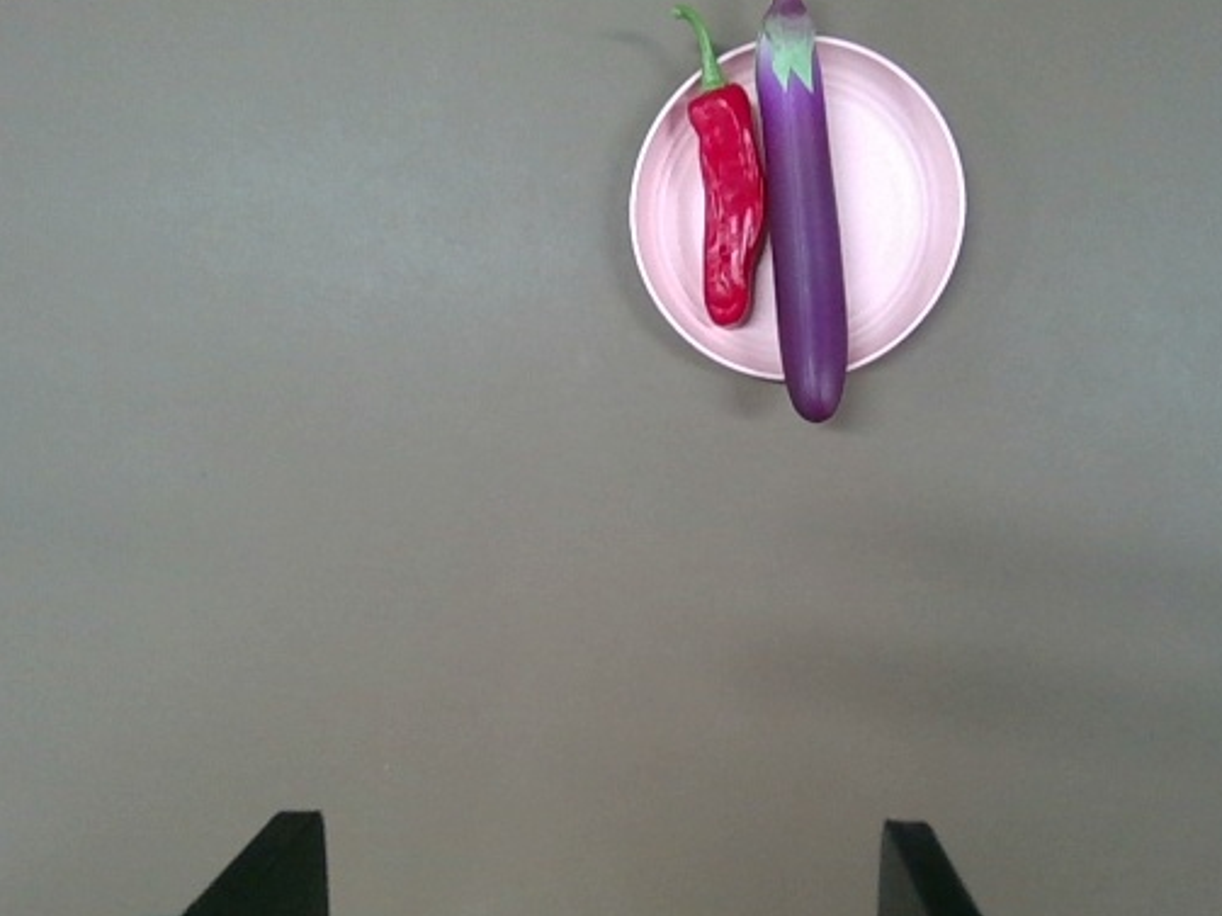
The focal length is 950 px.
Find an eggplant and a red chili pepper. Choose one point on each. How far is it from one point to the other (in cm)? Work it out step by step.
Eggplant: pixel (805, 215), depth ≈ 52.6 cm
Red chili pepper: pixel (717, 112), depth ≈ 53.1 cm
Offset in the image plane ≈ 7.7 cm
Depth offset = 53.1 - 52.6 = 0.5 cm
Distance = √(offset in the image plane² + depth offset²) = √(7.7² + 0.5²) = 7.7 cm
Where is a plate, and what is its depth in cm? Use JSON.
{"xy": [890, 142], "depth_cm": 56.5}
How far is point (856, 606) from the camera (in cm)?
62.1
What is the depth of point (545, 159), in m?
0.583
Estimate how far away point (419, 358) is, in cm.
60.5
